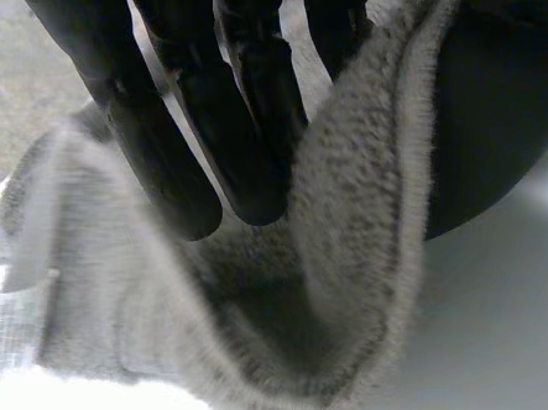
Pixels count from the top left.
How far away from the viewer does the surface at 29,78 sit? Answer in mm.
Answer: Roughly 596 mm.
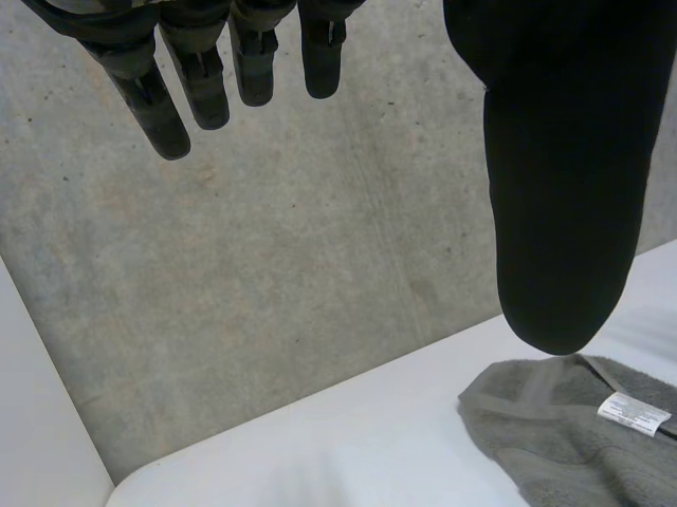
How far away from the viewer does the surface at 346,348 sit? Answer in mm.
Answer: Roughly 732 mm.
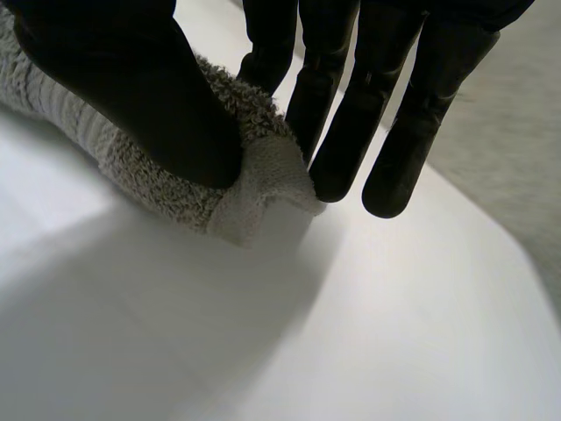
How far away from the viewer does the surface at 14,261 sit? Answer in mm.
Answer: Roughly 108 mm.
